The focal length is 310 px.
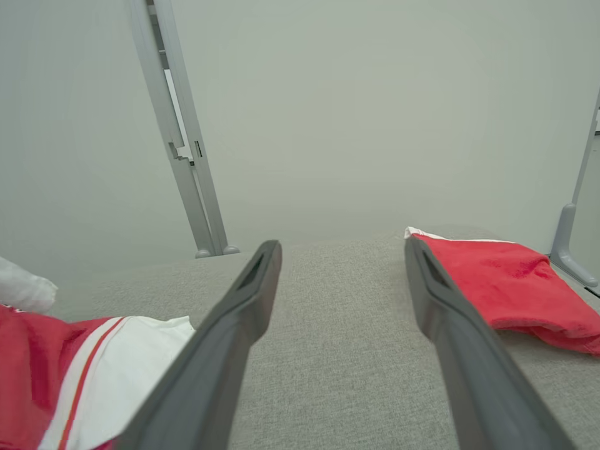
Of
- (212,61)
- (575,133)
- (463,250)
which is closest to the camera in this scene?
(463,250)

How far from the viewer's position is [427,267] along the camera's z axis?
0.089m

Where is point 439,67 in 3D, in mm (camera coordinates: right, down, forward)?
(307, -347, 645)

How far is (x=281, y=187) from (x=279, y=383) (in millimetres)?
535

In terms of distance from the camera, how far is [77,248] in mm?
775

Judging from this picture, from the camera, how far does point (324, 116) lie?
2.225 feet

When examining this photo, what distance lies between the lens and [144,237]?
0.772 metres

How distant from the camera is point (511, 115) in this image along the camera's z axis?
68.9 cm

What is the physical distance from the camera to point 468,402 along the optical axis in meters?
0.058

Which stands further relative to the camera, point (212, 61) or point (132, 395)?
point (212, 61)

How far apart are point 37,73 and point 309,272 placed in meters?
0.672

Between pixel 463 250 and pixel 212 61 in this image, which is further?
pixel 212 61

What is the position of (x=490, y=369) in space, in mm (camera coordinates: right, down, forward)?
(39, 30, 59)

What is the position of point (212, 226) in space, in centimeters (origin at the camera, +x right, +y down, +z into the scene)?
(-20.9, 0.4, 77.3)

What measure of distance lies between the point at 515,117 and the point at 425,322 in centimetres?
83.3

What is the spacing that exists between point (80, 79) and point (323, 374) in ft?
2.354

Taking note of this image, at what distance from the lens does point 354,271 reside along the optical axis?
0.385 metres

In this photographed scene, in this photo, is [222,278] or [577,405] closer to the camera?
[577,405]

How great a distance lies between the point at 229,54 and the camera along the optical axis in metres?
0.625

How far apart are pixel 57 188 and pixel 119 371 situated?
647 mm

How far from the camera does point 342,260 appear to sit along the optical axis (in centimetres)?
41.6

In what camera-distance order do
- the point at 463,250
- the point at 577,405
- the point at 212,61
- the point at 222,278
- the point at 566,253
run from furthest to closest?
the point at 566,253
the point at 212,61
the point at 222,278
the point at 463,250
the point at 577,405
